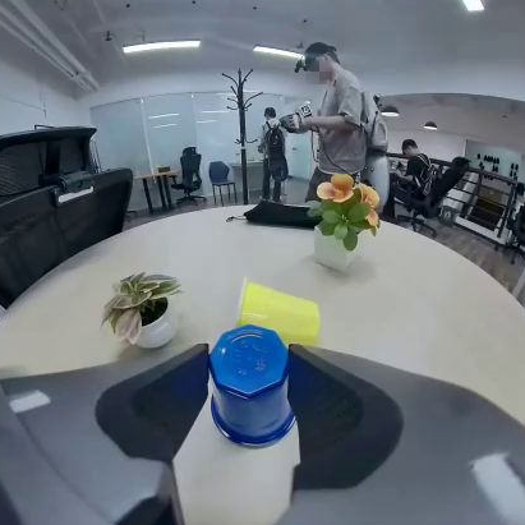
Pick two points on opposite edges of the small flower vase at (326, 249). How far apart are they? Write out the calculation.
Real span: about 6.4 cm
Edge pixels: (314, 242), (349, 263)
Apparent span = sqrt((349 - 314)^2 + (263 - 242)^2) = 41 px
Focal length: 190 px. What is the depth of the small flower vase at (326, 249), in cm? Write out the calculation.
Distance = focal length * real span / apparent span = 190 * 6.4 / 41 = 29.7 cm
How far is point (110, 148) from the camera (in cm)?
311.5
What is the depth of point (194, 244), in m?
0.429
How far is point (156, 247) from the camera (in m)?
0.431
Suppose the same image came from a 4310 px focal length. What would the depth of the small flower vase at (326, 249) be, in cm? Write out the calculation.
Distance = focal length * real span / apparent span = 4310 * 6.4 / 41 = 672.8 cm
